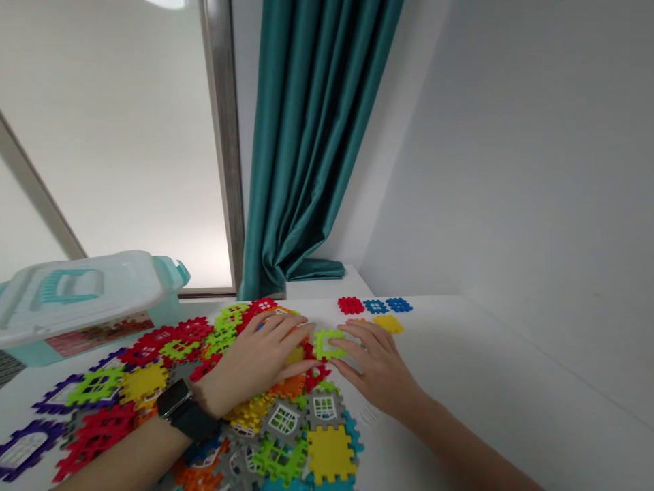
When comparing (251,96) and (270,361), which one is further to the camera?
(251,96)

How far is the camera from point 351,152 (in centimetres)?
75.3

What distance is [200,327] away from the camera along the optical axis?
0.404 m

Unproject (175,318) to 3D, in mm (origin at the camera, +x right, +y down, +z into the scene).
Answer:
(-302, 193, 406)

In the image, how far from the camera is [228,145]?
0.784 m

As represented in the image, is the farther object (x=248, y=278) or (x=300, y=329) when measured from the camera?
(x=248, y=278)

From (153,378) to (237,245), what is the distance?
0.862 meters

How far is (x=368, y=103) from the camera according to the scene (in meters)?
0.677

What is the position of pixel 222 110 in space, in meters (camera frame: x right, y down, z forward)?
(-0.364, -0.620, 0.714)

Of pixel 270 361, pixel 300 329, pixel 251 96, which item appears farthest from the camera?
pixel 251 96

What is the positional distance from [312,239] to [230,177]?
1.651 ft

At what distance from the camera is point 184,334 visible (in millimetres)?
378

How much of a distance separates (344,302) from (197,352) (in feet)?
1.048

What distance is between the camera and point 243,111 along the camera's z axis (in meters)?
0.737

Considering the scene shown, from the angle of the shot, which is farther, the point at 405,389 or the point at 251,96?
the point at 251,96

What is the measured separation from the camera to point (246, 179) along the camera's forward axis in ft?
2.913

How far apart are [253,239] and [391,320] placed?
0.676m

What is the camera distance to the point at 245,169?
0.863m

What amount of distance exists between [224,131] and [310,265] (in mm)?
896

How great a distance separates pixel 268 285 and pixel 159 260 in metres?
0.796

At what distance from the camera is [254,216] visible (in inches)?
33.02

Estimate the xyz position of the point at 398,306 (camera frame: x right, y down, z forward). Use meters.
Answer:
(0.180, 0.203, 0.549)

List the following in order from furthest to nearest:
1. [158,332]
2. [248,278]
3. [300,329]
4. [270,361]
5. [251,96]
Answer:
[248,278] > [251,96] > [158,332] > [300,329] > [270,361]
